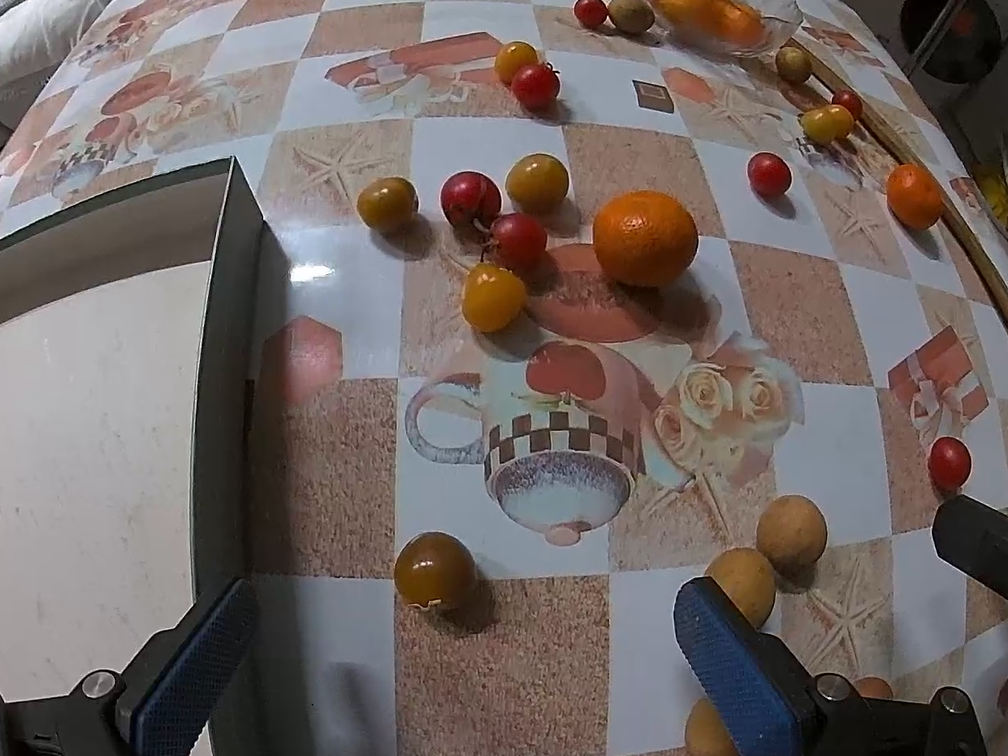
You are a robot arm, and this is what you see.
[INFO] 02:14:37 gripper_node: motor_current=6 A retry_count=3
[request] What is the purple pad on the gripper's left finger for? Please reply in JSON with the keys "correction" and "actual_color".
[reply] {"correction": "The pad on the left finger is not purple, and the photo alone doesn't say what it is for.", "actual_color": "blue"}
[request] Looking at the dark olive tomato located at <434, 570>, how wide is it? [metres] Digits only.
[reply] 0.023
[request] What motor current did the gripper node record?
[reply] The gripper node recorded a motor current of 6 A.
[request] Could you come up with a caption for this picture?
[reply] A gripper hovers over small round fruits and tomatoes scattered across a checkered, flower-printed tablecloth.
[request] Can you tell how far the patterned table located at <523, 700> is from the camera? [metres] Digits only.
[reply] 0.137
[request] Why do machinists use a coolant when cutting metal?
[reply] Coolant carries away heat and reduces friction, which helps the cutting tool last longer.
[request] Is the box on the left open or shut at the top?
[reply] Open at the top
